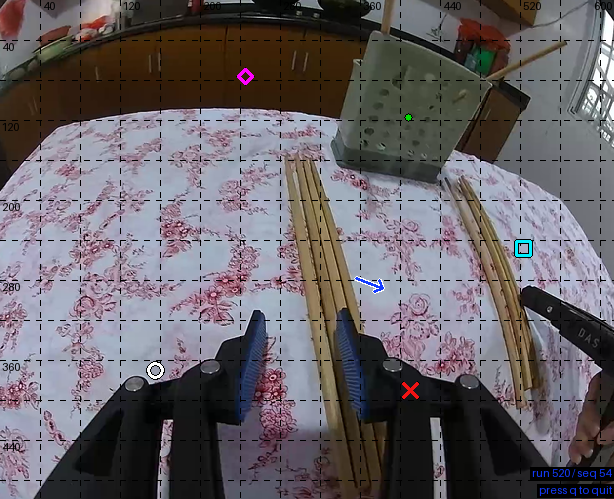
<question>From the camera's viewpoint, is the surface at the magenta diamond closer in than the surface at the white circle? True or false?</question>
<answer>false</answer>
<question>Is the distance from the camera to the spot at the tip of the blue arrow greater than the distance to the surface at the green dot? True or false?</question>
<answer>false</answer>
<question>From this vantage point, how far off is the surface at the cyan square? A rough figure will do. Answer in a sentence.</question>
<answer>That's 25 centimeters.</answer>
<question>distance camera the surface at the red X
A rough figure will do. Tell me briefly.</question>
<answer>Roughly 7 centimeters.</answer>
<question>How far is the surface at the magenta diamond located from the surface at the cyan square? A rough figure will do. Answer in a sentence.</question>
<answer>They're about 135 centimeters apart.</answer>
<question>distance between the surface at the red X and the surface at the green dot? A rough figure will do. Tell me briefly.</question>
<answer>Around 23 centimeters.</answer>
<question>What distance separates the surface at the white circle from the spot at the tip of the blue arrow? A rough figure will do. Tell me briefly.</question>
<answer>Approximately 15 centimeters.</answer>
